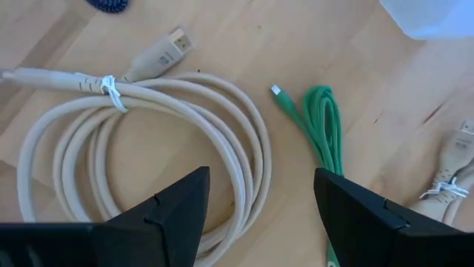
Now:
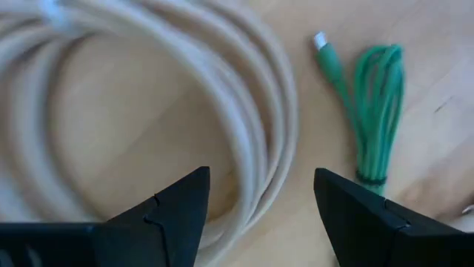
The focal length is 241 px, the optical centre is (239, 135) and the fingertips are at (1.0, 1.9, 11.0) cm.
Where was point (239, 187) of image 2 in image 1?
[234, 199]
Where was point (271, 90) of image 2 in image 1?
[247, 123]
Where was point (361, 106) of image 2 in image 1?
[312, 128]
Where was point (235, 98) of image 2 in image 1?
[221, 132]
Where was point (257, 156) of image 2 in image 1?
[244, 171]
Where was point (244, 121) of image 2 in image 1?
[229, 146]
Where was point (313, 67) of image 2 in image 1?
[274, 106]
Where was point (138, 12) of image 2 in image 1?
[160, 95]
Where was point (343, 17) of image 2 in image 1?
[288, 72]
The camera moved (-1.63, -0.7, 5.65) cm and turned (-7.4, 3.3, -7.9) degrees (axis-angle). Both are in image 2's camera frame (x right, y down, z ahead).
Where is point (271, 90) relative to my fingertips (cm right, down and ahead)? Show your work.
In image 1: (247, 123)
Lens distortion: small
Corrected for the turn = (247, 123) rotated by (7.4, -3.3, 7.9) degrees = (237, 92)
Shift in x = 237 - 271 = -34 px
Pixels from centre = 237 - 239 = -2 px
Depth = (focal length * move right - pixels from centre * move ahead) / shift = (241 * (-1.63) - (-2) * 5.65) / (-34) = (-392.83 - (-11.3)) / (-34) = -381.53 / (-34) = 11.2 cm
Right of the camera = (x - centre x) * depth / focal length = (271 - 239) * 11.2 / 241 = 1.5 cm
Down from the camera = (y - centre y) * depth / focal length = (90 - 135) * 11.2 / 241 = -2.1 cm
Offset = (right, down, depth) - fingertips = (1.5, -2.1, 11.2) - (1.0, 1.9, 11.0) = (0.5, -4.0, 0.2) cm
Would closing now pinch that exact spot? no
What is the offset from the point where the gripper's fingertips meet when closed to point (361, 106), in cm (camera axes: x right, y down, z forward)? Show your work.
In image 1: (312, 128)
Lens distortion: small
Corrected for the turn = (312, 128) rotated by (7.4, -3.3, 7.9) degrees = (300, 106)
Shift in x = 300 - 361 = -61 px
Pixels from centre = 300 - 239 = 61 px
Depth = (focal length * move right - pixels from centre * move ahead) / shift = (241 * (-1.63) - 61 * 5.65) / (-61) = (-392.83 - 344.65) / (-61) = -737.48 / (-61) = 12.1 cm
Right of the camera = (x - centre x) * depth / focal length = (361 - 239) * 12.1 / 241 = 6.1 cm
Down from the camera = (y - centre y) * depth / focal length = (106 - 135) * 12.1 / 241 = -1.5 cm
Offset = (right, down, depth) - fingertips = (6.1, -1.5, 12.1) - (1.0, 1.9, 11.0) = (5.1, -3.4, 1.1) cm
Would closing now pinch that exact spot? no
